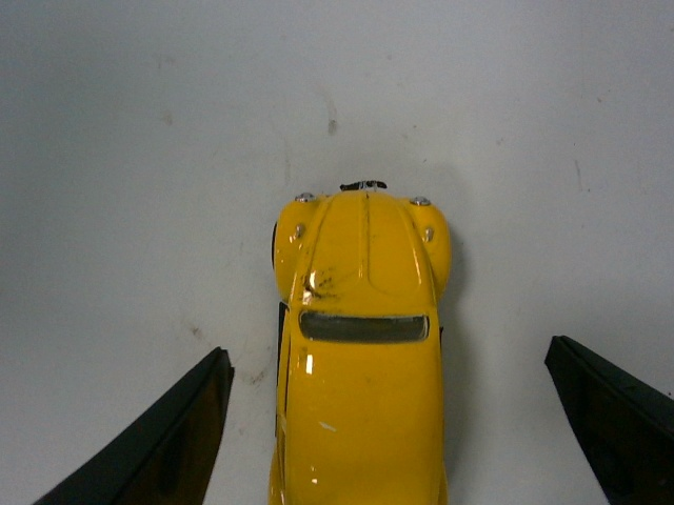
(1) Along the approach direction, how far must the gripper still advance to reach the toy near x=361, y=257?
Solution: The toy near x=361, y=257: 1.4 centimetres.
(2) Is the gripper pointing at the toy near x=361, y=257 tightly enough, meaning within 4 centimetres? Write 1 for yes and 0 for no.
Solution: 1
